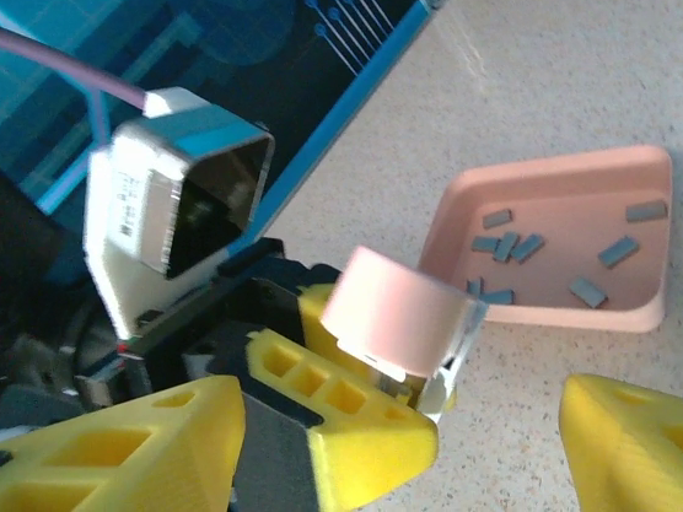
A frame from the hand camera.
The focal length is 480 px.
the pink tray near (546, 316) horizontal offset from tool tip: right 3.9 inches
range to the pink lid from gripper tips: 1.1 inches
fingers to the pink tray forward along the gripper's pointing direction: 7.5 inches
